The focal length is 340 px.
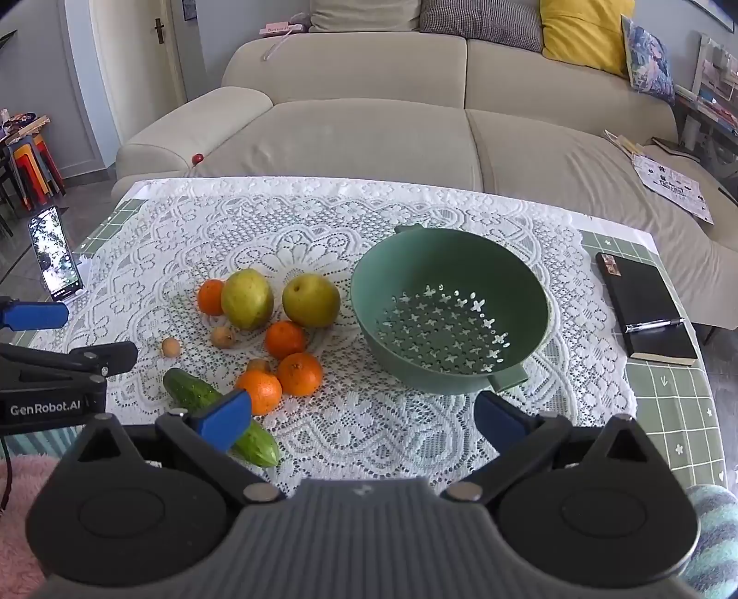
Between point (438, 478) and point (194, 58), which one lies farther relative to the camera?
point (194, 58)

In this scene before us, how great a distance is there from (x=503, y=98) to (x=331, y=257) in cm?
103.6

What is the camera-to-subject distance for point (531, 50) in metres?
0.912

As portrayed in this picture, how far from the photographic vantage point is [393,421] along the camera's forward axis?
0.321m

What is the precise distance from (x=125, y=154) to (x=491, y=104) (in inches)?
48.82

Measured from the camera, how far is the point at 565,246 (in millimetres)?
502

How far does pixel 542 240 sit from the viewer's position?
51.0 cm

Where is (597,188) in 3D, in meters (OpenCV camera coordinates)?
(0.553, -0.290, 0.646)

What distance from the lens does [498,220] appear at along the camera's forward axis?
54.4 centimetres

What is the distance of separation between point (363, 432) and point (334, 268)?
0.233 metres

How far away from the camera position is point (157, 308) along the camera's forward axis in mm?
427

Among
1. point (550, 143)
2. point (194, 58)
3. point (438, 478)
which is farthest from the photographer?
point (194, 58)

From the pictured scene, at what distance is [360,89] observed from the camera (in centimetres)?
108.9

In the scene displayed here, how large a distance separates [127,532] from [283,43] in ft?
4.985

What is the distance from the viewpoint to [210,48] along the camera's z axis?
1.196 metres

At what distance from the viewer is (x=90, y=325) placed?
0.408m

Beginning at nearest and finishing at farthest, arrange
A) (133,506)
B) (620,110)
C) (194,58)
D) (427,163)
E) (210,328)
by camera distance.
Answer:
(133,506) → (210,328) → (427,163) → (620,110) → (194,58)

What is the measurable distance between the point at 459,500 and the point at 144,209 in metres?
0.797

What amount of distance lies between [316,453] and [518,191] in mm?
632

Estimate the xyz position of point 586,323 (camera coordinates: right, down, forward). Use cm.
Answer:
(29.7, 1.7, 39.3)

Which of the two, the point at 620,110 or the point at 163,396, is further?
the point at 620,110

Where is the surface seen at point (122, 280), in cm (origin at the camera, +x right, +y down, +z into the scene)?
(-39.9, -5.0, 47.3)
